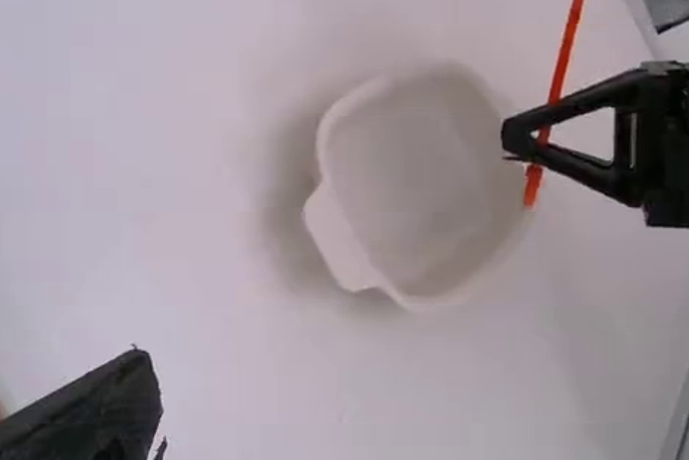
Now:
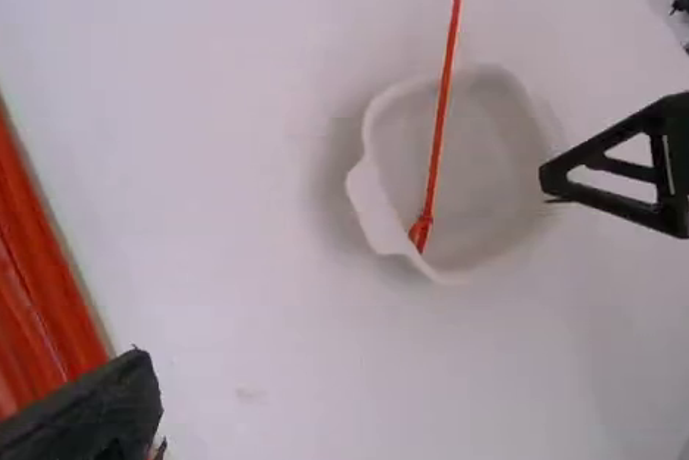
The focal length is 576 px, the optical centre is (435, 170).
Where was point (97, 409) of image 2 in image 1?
on the gripper
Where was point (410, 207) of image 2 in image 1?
[377, 230]
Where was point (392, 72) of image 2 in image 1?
[343, 78]
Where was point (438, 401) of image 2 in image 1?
[426, 440]
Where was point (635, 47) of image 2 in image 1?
[585, 28]
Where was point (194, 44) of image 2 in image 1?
[108, 66]
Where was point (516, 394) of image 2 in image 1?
[504, 415]
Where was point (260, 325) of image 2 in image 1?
[219, 392]
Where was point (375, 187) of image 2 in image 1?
[339, 216]
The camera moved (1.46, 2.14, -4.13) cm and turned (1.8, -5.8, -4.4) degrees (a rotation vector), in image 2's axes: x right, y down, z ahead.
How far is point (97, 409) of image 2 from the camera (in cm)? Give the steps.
In image 1: it moves with the camera, so can't triangulate
Estimated depth ≈ 7.7 cm
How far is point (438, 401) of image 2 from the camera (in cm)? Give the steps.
In image 1: (426, 440)
Lens distortion: small
Corrected for the turn = (426, 440) rotated by (-1.8, 5.8, 4.4) degrees = (463, 464)
Parallax in y = 464 − 401 = 63 px
Pixels from centre = 464 − 170 = 294 px
Depth = (focal length × move down − pixels from centre × move ahead) ÷ parallax = (576 × 2.14 − 294 × (-4.13)) ÷ 63 = (1232.64 − (-1214.22)) ÷ 63 = 2446.86 ÷ 63 = 38.8 cm
